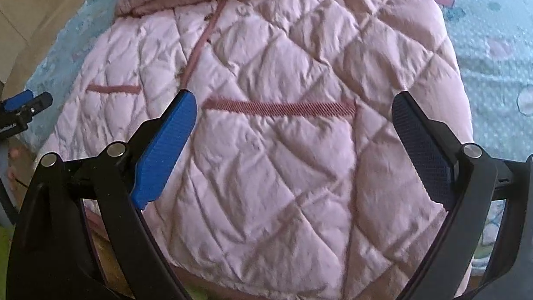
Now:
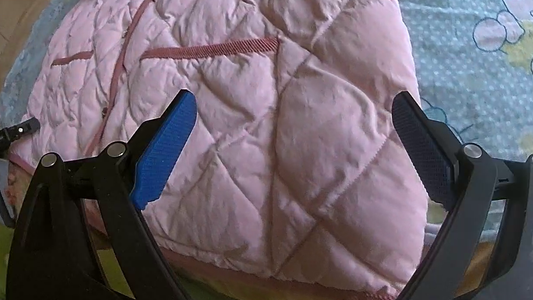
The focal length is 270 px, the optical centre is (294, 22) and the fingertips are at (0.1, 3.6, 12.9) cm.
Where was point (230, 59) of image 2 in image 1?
[309, 121]
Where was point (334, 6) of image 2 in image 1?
[409, 77]
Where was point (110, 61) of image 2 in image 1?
[165, 102]
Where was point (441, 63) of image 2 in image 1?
[490, 127]
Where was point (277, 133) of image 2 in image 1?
[358, 191]
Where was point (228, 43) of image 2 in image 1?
[305, 104]
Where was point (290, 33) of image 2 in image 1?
[367, 100]
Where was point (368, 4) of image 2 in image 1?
[439, 77]
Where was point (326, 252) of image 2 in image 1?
[397, 287]
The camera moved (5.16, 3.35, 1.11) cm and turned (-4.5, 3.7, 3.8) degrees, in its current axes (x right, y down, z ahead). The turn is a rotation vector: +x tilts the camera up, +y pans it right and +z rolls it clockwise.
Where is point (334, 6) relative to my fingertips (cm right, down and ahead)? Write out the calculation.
In image 1: (409, 77)
Lens distortion: too large to triangulate
Depth ≈ 19.4 cm
Right of the camera = (x − centre x) × depth ÷ focal length = (334 − 294) × 19.4 ÷ 270 = 2.9 cm
Down from the camera = (y − centre y) × depth ÷ focal length = (6 − 22) × 19.4 ÷ 270 = -1.1 cm
Offset = (right, down, depth) − fingertips = (2.9, -1.1, 19.4) − (0.1, 3.6, 12.9) = (2.8, -4.7, 6.5) cm
Between the fingers? no
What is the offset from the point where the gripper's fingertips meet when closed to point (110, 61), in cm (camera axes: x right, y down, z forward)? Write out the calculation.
In image 1: (165, 102)
Lens distortion: too large to triangulate
Depth ≈ 24.3 cm
Right of the camera ≈ -20.2 cm
Down from the camera ≈ 4.3 cm
Offset = (right, down, depth) − fingertips = (-20.2, 4.3, 24.3) − (0.1, 3.6, 12.9) = (-20.3, 0.7, 11.4) cm
Between the fingers? no
